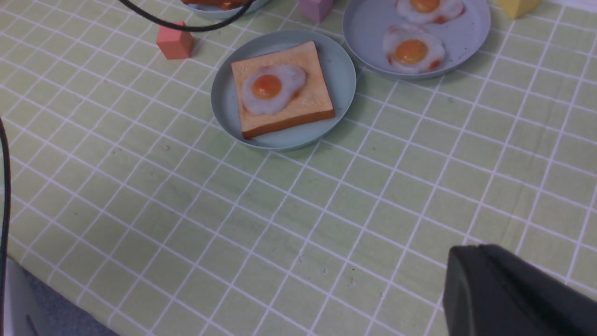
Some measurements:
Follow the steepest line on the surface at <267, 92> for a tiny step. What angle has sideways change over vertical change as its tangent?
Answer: 78°
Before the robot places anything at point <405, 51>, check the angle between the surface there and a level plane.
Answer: 9°
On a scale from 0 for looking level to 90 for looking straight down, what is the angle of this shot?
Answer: 60°
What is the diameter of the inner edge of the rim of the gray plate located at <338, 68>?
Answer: 17.2 cm
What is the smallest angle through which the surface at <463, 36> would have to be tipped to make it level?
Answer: 2°
